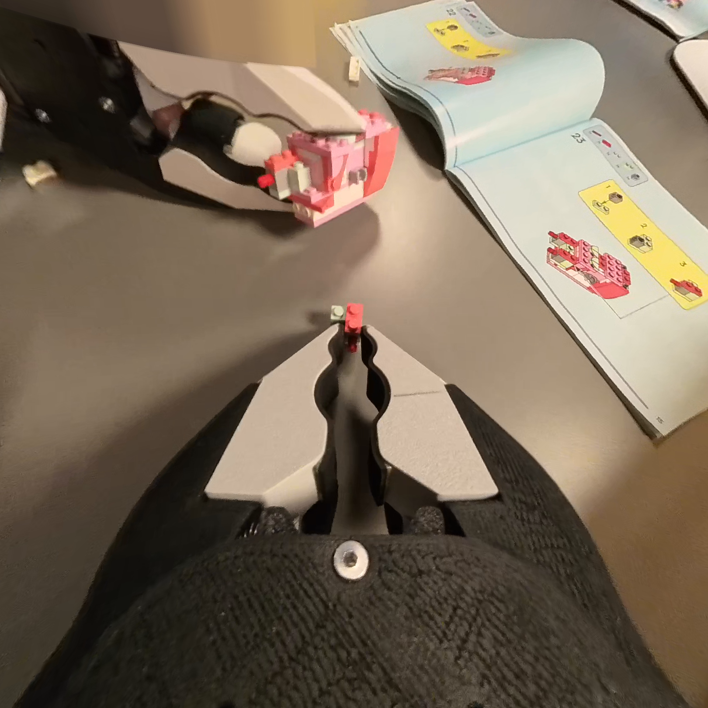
the small grey brick at (337, 312) depth (from camera): 15.2 centimeters
the open instruction booklet at (536, 172) depth (from camera): 20.0 centimeters
the small cream brick at (354, 69) depth (from camera): 23.4 centimeters
the grey desk at (153, 306) depth (from camera): 16.6 centimeters
the spot at pixel (187, 418) depth (from camera): 14.6 centimeters
the spot at pixel (49, 590) depth (from camera): 12.2 centimeters
nearest pick (the spot at pixel (446, 506), the spot at pixel (574, 407)): the spot at pixel (446, 506)
